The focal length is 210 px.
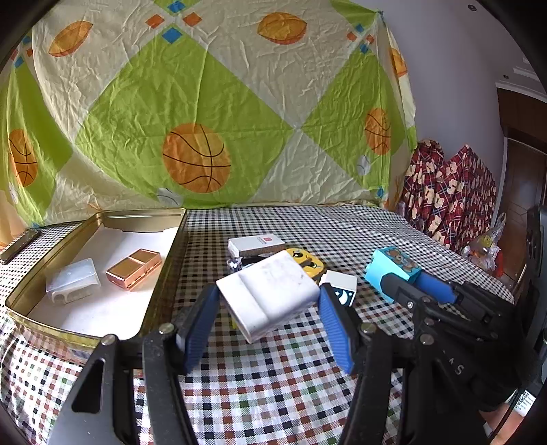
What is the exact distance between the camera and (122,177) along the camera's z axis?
37.8 cm

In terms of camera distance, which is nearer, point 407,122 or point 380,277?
point 380,277

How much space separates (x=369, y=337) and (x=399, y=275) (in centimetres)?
9.8

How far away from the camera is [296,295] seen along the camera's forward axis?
0.346ft

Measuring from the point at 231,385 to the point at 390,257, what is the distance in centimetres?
16.6

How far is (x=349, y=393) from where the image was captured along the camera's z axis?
12.3 centimetres

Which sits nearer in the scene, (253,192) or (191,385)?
(191,385)

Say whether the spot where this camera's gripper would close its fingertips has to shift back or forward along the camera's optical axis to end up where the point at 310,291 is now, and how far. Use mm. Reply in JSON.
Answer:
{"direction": "back", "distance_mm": 23}

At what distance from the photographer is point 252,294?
0.341 feet

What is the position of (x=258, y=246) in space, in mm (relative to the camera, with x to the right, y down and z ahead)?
(-12, 18, 294)

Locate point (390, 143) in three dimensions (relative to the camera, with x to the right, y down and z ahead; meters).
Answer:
(0.431, -0.313, 0.587)

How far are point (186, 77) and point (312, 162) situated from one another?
37.7 centimetres

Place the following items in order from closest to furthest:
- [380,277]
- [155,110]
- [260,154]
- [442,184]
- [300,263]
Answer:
[380,277] → [300,263] → [155,110] → [260,154] → [442,184]

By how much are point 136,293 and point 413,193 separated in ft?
2.932

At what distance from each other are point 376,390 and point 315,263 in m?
0.210

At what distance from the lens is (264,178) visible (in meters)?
0.492

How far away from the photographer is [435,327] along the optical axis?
78mm

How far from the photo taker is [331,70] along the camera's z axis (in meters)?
0.423

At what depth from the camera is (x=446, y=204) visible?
0.619 metres

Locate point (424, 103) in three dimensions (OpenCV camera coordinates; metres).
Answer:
(0.664, -0.549, 0.560)

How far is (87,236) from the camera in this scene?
27.0 cm

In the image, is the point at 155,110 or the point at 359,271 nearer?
the point at 359,271

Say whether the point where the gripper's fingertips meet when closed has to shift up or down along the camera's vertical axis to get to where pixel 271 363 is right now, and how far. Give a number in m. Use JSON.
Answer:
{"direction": "down", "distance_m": 0.075}

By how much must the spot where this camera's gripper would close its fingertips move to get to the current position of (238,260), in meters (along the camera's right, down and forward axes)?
(-0.034, -0.003, 0.116)

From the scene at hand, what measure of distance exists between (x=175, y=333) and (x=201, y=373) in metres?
0.098

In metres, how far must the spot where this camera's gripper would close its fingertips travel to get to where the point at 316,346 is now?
0.094

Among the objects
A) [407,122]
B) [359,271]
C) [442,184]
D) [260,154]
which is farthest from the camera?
[442,184]
